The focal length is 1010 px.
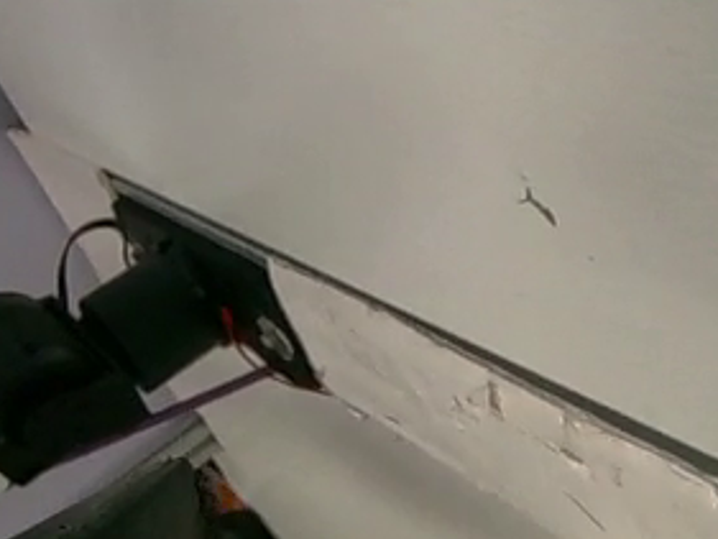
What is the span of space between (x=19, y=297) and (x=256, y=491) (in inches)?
17.68

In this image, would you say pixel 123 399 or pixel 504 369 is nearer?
pixel 504 369

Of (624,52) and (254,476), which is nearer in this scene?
(624,52)

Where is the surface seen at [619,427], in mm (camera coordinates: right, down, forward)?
(80, 49, 302)

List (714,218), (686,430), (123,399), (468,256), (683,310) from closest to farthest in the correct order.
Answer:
(714,218) → (683,310) → (686,430) → (468,256) → (123,399)

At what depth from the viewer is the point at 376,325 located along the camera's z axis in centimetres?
42.0

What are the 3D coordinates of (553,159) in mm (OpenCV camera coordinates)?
(48, -27, 249)

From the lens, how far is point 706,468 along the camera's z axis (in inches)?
10.67

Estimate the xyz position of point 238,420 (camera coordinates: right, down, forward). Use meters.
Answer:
(-0.090, 0.116, 0.787)

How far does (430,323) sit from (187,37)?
14.4 cm

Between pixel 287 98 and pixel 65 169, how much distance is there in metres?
0.415

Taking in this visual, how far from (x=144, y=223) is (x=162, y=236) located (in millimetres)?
30

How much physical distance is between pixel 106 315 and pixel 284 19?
0.258 meters

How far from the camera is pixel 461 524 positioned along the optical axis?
1.649ft

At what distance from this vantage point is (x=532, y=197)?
0.877 feet

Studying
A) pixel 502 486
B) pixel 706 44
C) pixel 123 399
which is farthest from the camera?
pixel 123 399

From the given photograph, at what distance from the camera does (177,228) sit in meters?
0.559

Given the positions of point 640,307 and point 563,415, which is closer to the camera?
point 640,307

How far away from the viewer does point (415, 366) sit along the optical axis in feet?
1.345

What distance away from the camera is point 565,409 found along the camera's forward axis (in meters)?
0.323

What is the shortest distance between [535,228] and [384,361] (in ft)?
0.569

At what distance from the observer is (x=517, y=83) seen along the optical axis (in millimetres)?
242

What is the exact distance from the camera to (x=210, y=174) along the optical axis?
484 mm
